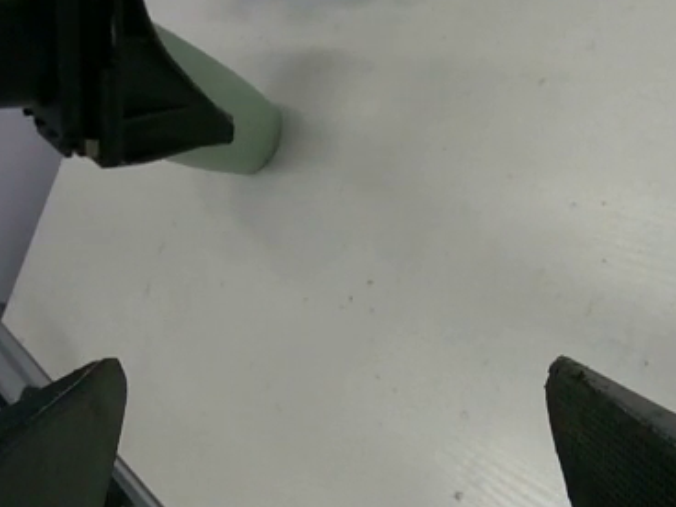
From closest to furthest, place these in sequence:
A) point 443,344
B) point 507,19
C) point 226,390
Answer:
point 443,344, point 507,19, point 226,390

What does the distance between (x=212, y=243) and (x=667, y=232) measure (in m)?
0.312

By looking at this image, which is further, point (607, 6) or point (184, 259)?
point (184, 259)

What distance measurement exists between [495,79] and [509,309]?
12.0 centimetres

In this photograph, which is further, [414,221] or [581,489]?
[414,221]

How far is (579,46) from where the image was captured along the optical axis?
336mm

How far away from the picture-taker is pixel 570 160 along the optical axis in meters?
0.322

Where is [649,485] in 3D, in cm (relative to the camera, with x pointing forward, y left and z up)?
(10.0, -4.4, -3.3)

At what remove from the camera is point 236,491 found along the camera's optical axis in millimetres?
418

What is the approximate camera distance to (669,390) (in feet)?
0.869

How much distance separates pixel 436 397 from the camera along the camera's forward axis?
1.106ft

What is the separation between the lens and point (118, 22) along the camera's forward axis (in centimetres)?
32.9

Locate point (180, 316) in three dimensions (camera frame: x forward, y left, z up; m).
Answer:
(0.511, 0.111, -0.045)

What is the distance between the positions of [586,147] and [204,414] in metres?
0.283

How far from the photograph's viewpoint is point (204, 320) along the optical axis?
489 mm

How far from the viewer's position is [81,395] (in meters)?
0.127

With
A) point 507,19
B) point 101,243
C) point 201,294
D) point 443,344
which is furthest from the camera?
point 101,243

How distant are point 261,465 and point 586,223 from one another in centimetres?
22.5

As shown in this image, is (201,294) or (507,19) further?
(201,294)

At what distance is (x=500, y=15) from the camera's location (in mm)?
376

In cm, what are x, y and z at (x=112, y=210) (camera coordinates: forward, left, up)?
(63.2, 19.7, 3.8)

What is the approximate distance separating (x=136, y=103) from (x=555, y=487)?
0.259m

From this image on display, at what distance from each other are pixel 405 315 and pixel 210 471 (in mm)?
169
